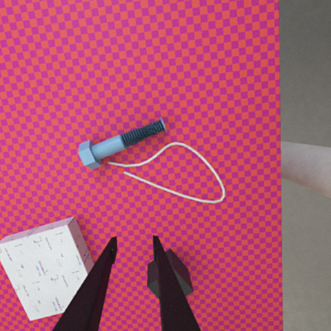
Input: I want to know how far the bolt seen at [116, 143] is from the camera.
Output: 0.250 m
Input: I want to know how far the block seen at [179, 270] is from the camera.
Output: 0.278 m
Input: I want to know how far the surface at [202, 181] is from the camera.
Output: 0.292 m
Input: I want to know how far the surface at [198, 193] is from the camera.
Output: 0.295 m
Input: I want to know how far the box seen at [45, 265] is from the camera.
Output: 0.273 m
